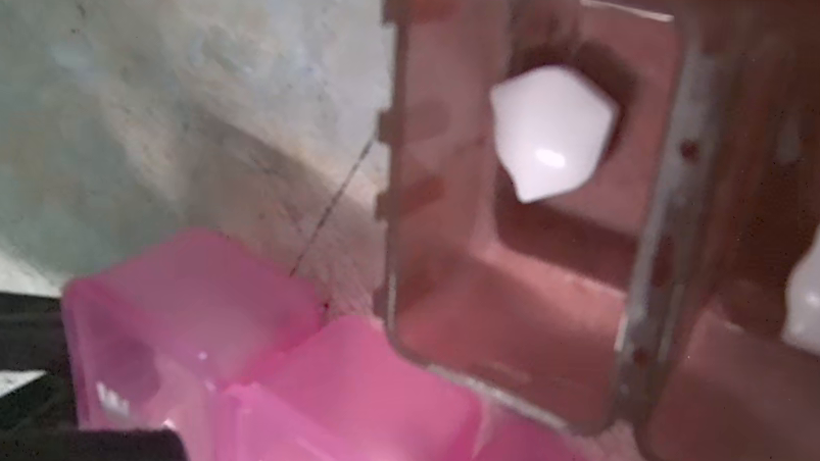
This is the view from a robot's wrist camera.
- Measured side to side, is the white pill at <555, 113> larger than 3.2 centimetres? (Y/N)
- N
